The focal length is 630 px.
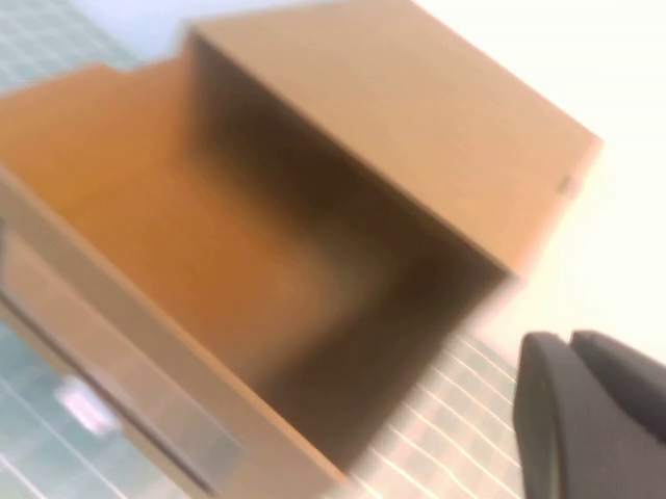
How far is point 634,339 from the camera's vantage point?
0.716 metres

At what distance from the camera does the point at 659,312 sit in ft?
2.258

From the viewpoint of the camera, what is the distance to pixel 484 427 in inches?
27.64

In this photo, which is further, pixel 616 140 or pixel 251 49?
pixel 616 140

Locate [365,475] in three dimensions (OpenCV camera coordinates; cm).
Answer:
(3.8, 20.4, 58.6)

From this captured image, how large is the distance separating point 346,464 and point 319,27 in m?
0.390

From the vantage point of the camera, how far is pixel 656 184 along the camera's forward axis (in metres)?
0.634

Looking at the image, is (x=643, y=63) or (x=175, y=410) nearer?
(x=175, y=410)

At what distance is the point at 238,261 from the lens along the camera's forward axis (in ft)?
1.612

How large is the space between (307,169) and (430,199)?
7.59 inches

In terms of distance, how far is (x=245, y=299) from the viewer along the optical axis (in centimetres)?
47.1

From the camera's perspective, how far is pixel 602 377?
0.095 metres

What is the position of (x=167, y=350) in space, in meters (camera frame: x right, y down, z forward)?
(-0.074, 0.044, 0.295)

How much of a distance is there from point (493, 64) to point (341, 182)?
247 mm

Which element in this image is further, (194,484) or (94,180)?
(94,180)

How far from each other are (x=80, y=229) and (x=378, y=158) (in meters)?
0.222

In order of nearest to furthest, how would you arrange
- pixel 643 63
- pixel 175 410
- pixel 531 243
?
1. pixel 175 410
2. pixel 531 243
3. pixel 643 63

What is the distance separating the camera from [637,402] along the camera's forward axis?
3.57 inches

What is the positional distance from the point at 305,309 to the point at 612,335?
1.390 ft

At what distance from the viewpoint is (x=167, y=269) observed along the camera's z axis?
46.5 cm

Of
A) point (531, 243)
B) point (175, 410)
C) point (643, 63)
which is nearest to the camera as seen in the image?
point (175, 410)

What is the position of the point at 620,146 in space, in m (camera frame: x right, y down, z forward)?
(0.297, -0.111, 0.636)

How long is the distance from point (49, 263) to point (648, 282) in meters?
0.605
